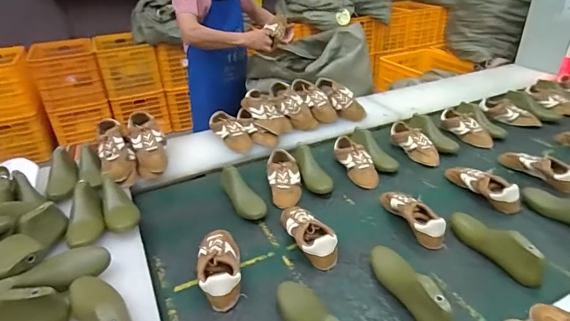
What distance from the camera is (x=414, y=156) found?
1.272 m

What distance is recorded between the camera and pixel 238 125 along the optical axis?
1342 millimetres

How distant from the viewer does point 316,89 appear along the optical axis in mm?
1470

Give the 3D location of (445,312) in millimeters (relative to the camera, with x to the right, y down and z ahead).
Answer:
(286, 272, 670)

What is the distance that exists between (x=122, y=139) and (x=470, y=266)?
102.0 centimetres

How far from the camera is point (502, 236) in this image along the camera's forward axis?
822 millimetres

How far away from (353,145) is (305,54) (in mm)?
941

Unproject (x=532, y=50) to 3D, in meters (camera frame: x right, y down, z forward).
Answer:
(1.276, -0.567, 1.936)

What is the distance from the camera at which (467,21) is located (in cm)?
223.4

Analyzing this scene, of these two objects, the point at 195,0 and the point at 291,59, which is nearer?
the point at 195,0

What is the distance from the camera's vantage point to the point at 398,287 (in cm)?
77.3

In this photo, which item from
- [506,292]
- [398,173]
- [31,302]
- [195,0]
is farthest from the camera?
[195,0]

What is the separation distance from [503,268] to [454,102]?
998mm

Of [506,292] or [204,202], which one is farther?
[204,202]

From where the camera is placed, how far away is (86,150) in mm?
1152

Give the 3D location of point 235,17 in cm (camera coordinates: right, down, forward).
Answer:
(-22.0, -64.2, 172.4)

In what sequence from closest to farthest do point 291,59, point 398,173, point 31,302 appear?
point 31,302 → point 398,173 → point 291,59

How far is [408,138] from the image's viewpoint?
1.281 m

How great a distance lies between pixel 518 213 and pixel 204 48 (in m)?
1.298

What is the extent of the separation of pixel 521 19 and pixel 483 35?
0.669 feet

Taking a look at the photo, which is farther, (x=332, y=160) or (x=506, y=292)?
(x=332, y=160)

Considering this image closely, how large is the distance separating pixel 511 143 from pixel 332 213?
2.603 ft

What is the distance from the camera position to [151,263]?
89.2 centimetres
